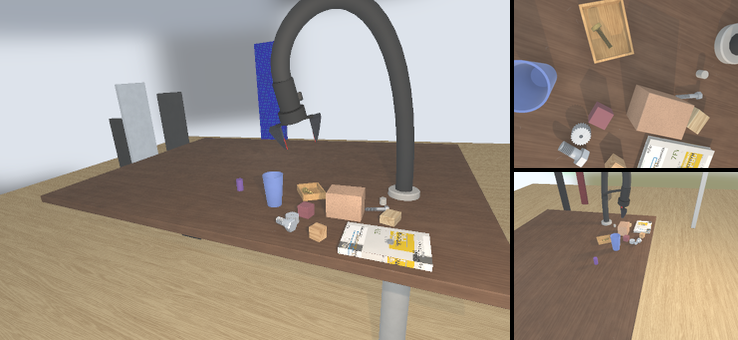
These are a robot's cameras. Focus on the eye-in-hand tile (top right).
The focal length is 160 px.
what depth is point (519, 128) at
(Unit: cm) 29.5 cm
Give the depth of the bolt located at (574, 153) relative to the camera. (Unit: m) 0.305 m
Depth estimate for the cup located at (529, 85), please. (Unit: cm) 26.6 cm
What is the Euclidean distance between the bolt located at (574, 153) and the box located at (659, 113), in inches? 7.1 in
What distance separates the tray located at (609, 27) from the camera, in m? 0.297 m
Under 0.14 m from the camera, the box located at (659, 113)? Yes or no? no
